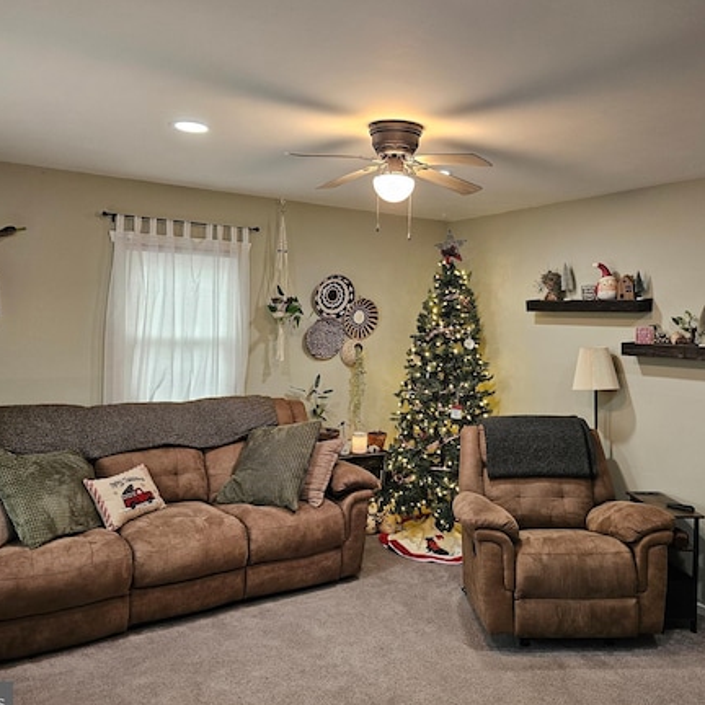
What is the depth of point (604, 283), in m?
4.641
